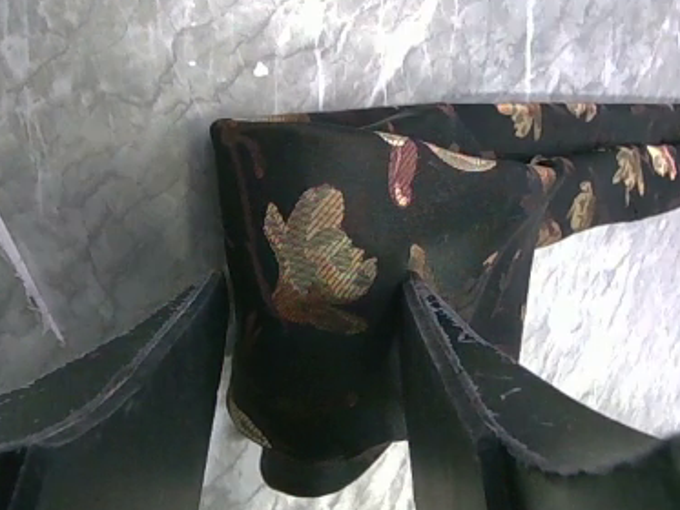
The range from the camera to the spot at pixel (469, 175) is 16.3 cm.
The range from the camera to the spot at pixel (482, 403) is 8.5 cm.
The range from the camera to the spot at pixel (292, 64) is 17.3 cm.
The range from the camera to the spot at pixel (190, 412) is 11.8 cm.
